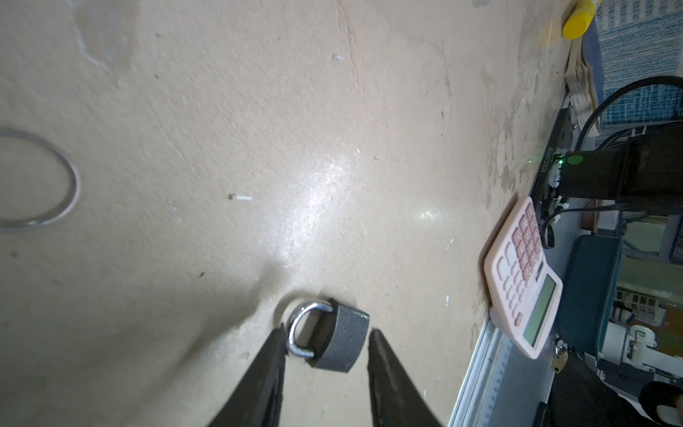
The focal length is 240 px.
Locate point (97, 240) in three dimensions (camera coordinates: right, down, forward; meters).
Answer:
(-0.071, 0.010, 0.074)

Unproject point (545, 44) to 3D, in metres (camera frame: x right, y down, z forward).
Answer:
(0.271, -0.188, 0.296)

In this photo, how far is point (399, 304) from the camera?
173mm

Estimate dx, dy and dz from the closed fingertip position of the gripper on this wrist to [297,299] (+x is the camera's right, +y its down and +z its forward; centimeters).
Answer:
(-1.5, -0.7, 2.6)

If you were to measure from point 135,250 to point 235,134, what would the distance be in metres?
0.051

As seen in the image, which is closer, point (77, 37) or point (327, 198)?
point (77, 37)

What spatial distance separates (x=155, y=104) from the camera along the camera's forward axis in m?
0.078

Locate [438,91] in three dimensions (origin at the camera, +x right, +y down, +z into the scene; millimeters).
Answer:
(79, -77, 171)

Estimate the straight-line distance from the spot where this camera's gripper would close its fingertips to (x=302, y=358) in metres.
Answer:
0.042

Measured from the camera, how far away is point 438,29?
163 mm

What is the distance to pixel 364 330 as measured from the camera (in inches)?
5.23

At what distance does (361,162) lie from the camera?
0.135m

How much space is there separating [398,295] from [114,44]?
184 millimetres

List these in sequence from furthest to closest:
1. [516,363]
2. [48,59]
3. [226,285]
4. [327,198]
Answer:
1. [516,363]
2. [327,198]
3. [226,285]
4. [48,59]

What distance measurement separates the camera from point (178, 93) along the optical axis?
81 mm

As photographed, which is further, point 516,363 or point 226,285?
point 516,363

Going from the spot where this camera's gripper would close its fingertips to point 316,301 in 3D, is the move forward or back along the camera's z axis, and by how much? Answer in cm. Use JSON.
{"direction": "forward", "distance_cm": 2.7}

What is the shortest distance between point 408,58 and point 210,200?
5.44 inches

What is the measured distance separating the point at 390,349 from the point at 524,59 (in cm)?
32.9

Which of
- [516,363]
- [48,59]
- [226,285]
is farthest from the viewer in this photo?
[516,363]

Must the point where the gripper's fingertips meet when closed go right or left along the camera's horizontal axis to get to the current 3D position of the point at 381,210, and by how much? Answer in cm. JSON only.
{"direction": "right", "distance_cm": 3.4}

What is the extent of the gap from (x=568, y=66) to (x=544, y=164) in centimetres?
15.6

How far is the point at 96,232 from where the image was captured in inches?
2.89

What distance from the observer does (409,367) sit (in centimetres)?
19.3

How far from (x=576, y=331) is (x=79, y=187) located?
76.5 cm

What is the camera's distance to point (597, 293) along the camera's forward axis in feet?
1.567

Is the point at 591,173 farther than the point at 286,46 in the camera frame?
Yes
